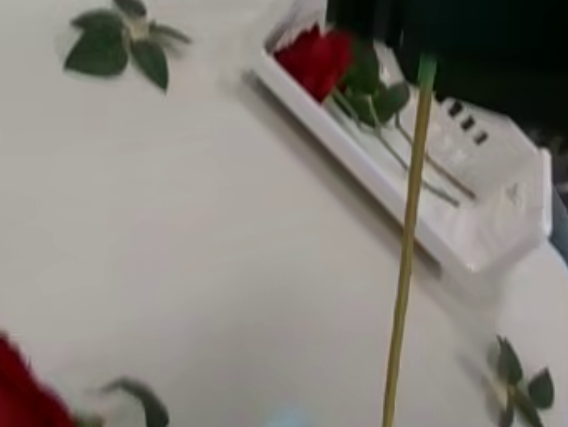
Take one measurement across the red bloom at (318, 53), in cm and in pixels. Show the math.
True size ≈ 6.3 cm
Edge pixels: (300, 36), (342, 77)
Size in pixels = √((342 − 300)² + (77 − 36)²) = 59 px
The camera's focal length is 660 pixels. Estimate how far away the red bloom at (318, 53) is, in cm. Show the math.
Depth = focal length × true size / size in pixels = 660 × 6.3 / 59 = 70.5 cm
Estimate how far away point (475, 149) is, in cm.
88.4
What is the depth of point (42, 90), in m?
0.477
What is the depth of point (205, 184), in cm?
53.8
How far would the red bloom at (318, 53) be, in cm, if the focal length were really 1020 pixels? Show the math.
Depth = focal length × true size / size in pixels = 1020 × 6.3 / 59 = 108.9 cm
